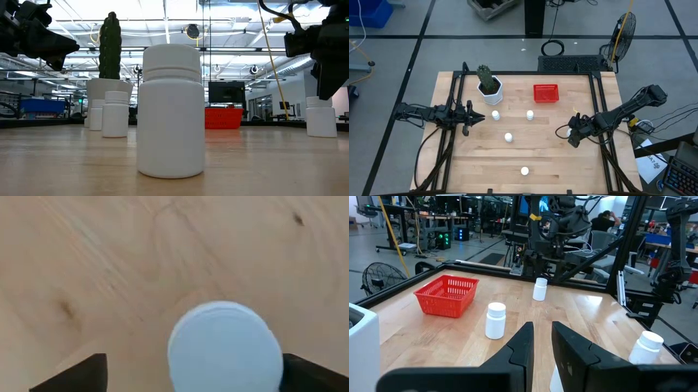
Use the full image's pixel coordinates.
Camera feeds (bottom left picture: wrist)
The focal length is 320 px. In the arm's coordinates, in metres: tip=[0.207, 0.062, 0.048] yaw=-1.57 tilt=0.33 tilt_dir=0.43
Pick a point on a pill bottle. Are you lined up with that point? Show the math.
Pill bottle: pixel (225, 361)
Going straight down, the gripper lands at: (190, 365)
Error right in the picture ≈ 0.012 m
Error up in the picture ≈ 0.004 m
Picture right, in the arm's axes = (cos(yaw), sin(yaw)) = (cos(-1.57), sin(-1.57)) = (0.001, -1.000)
Picture up, in the arm's axes = (-sin(yaw), cos(yaw)) = (1.000, 0.001)
Move = error right × picture right + error up × picture up = 0.012 × (0.001, -1.000) + 0.004 × (1.000, 0.001) = (0.004, -0.012) m
Target = tip + move = (0.207, 0.062) + (0.004, -0.012) = (0.211, 0.050) m
Distance to move = √(0.004² + (-0.012)²) = 0.013 m
Lined up (within 0.02 m)? 0.013 < 0.02, so yes
